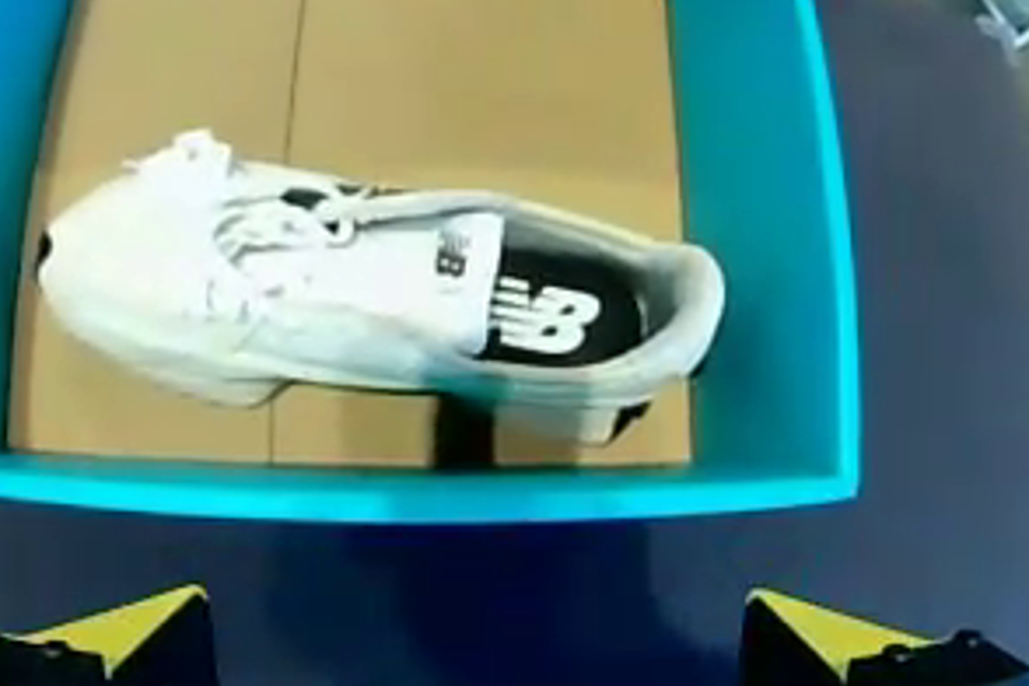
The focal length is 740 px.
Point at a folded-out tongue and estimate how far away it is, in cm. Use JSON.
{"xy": [425, 271], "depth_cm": 25.8}
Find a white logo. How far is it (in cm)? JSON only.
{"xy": [551, 316], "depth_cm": 32.0}
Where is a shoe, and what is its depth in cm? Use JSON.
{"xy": [225, 278], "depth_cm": 26.4}
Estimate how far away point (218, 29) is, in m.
0.36
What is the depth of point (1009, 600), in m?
0.39
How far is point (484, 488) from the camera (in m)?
0.23
